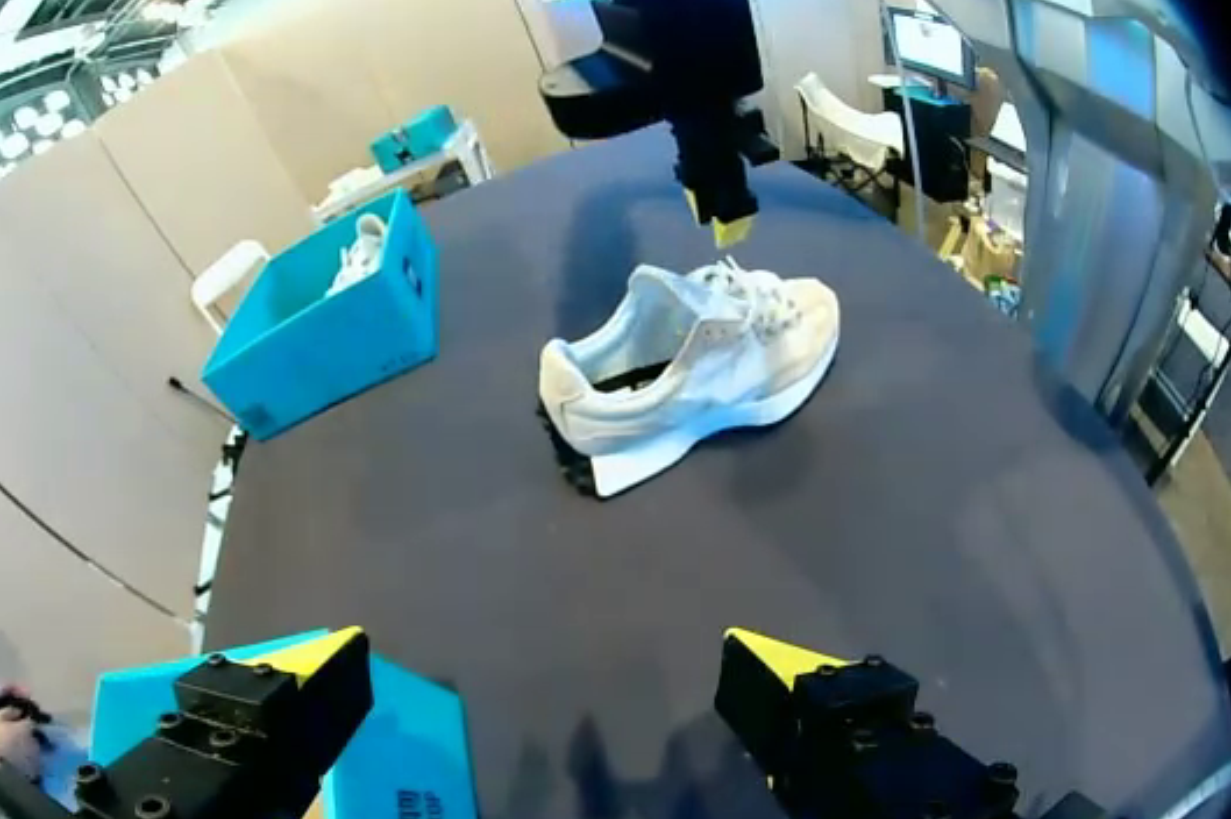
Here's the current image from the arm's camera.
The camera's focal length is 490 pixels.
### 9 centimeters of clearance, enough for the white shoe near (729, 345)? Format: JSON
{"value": false}

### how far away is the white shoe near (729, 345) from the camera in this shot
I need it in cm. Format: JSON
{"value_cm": 33.1}

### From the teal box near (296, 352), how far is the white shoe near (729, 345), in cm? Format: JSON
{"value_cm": 48.9}

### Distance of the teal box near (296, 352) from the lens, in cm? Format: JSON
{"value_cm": 54.3}

